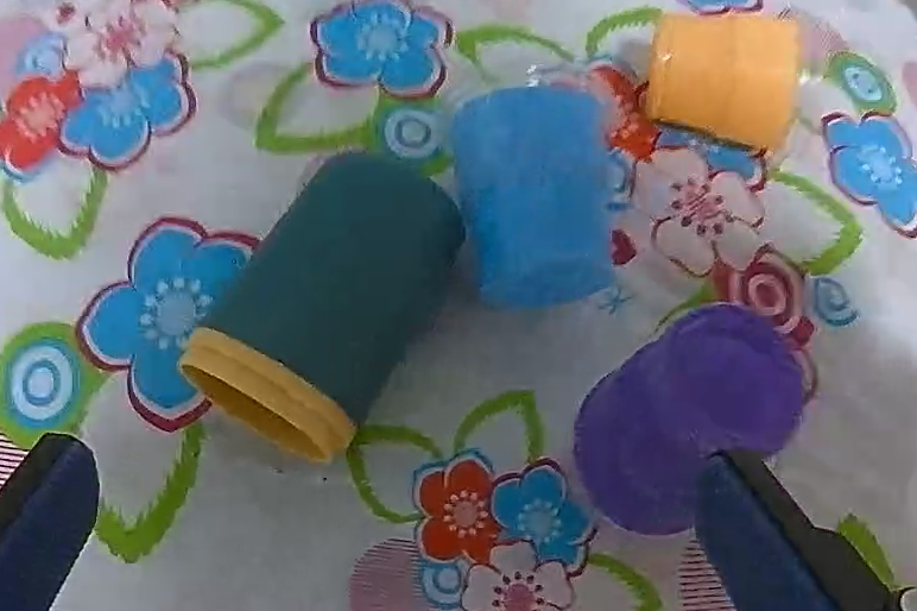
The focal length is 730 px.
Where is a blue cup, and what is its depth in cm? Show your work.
Position in the image: (533, 195)
Endpoints: (461, 209), (614, 182)
Size in pixels = √((614 − 461)² + (209 − 182)²) = 155 px
Actual size ≈ 6.1 cm
Distance = focal length × actual size ÷ size in pixels = 730 × 6.1 ÷ 155 = 28.7 cm
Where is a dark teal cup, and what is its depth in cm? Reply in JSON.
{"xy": [331, 296], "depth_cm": 24.4}
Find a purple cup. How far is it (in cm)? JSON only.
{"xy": [688, 415], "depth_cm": 19.6}
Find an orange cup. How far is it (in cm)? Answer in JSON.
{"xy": [723, 82], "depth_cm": 30.6}
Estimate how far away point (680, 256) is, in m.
0.31
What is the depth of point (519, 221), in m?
0.26
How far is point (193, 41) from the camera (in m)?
0.38
